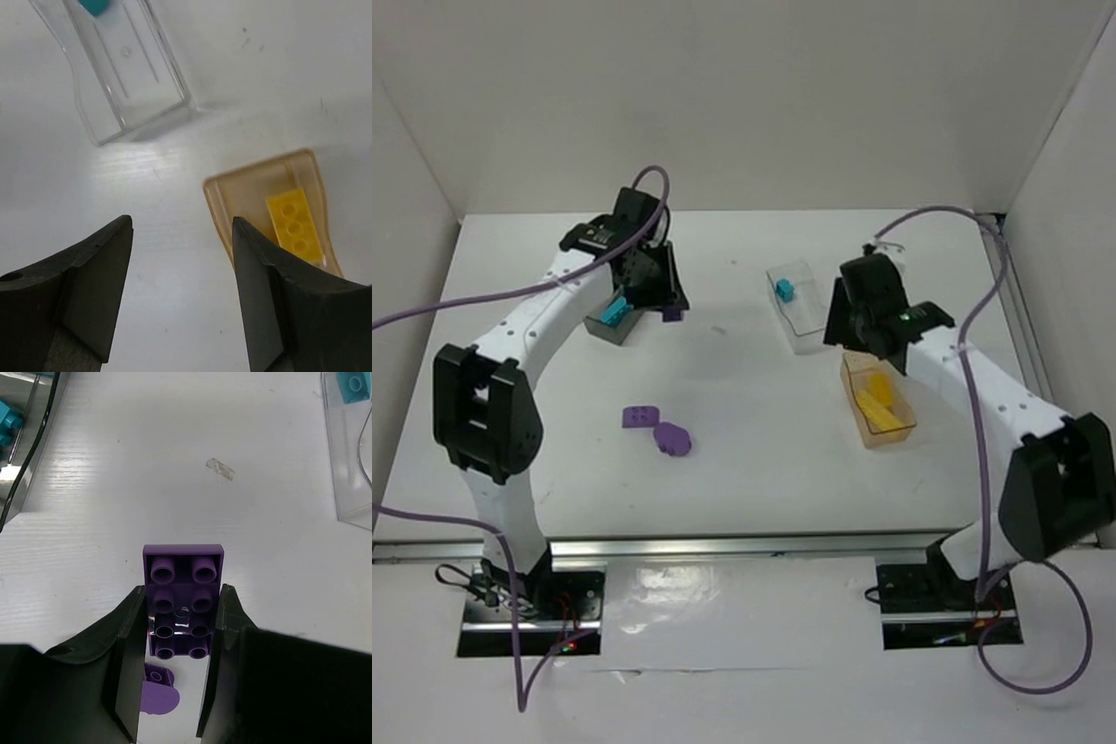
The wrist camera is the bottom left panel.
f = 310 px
### Let me check the distance from the purple brick located at (183, 582) to the dark grey tub located at (11, 497). In millimetres, please.
144 mm

### Depth estimate for point (172, 573), please. In millimetres, please.
117 mm

### Does point (218, 638) or the dark grey tub located at (11, 497) sit farther from the camera?
the dark grey tub located at (11, 497)

### Check if the purple brick located at (183, 582) is closer to camera than point (356, 454).
yes

### From where this photo was taken, how far away is point (252, 493), in millimetres?
305 mm

### Say the depth of point (81, 674). In millimetres, please.
50 mm

